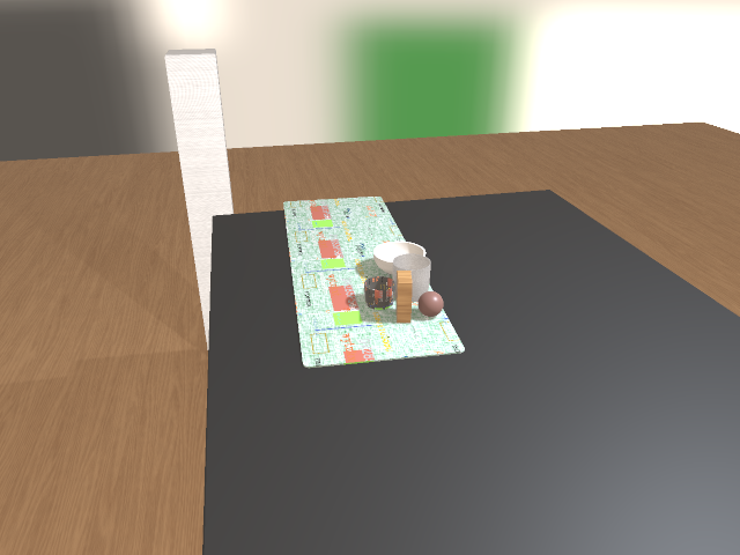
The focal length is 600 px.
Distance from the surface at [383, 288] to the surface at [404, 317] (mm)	91 millimeters
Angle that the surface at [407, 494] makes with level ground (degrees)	0°
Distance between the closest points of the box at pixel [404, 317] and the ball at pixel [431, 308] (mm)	11 millimeters
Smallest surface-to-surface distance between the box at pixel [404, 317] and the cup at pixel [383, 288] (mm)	10 millimeters
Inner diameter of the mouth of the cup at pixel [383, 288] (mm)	46 millimeters
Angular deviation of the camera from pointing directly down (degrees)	63°
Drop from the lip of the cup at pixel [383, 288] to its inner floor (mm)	31 millimeters
